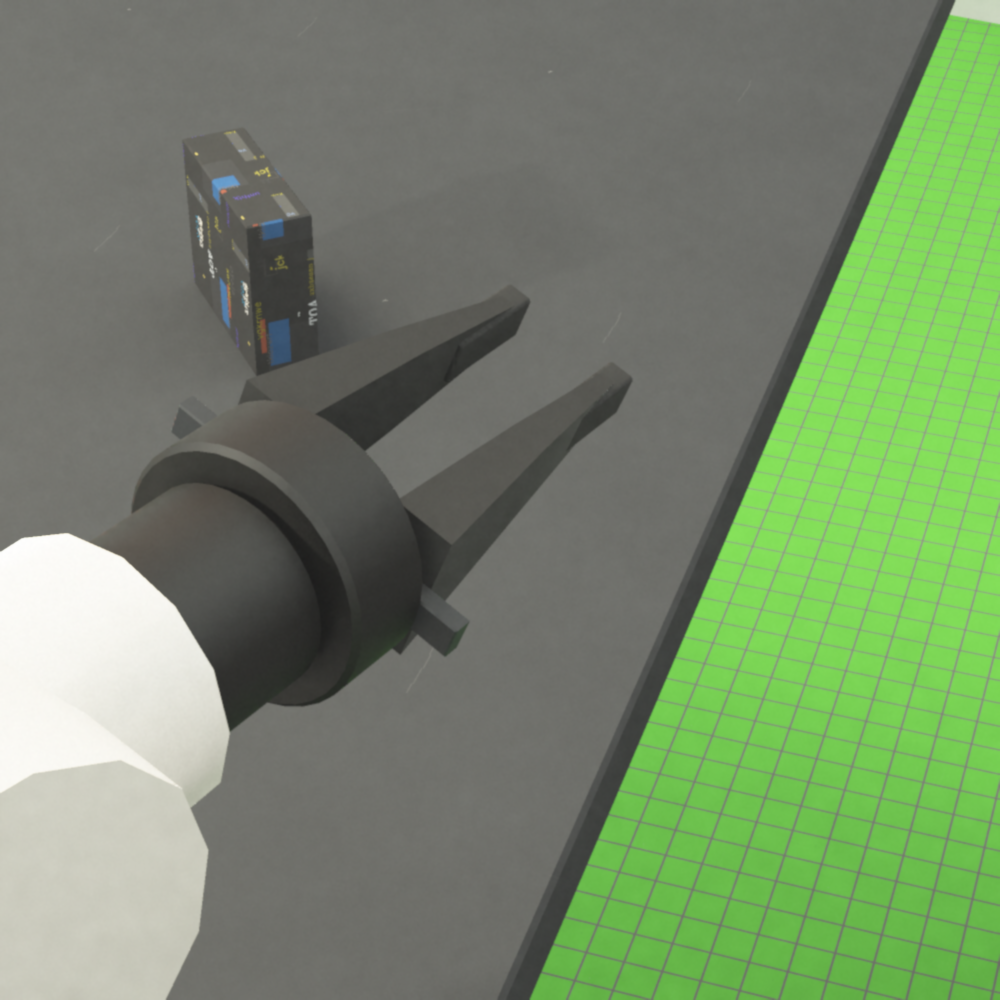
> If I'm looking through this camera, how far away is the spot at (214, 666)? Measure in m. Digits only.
0.516
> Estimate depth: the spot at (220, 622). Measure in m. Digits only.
0.519
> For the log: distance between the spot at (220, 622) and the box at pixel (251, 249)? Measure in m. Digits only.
0.449
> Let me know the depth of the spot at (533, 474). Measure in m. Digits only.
0.613
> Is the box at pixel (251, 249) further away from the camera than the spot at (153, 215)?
Nope.
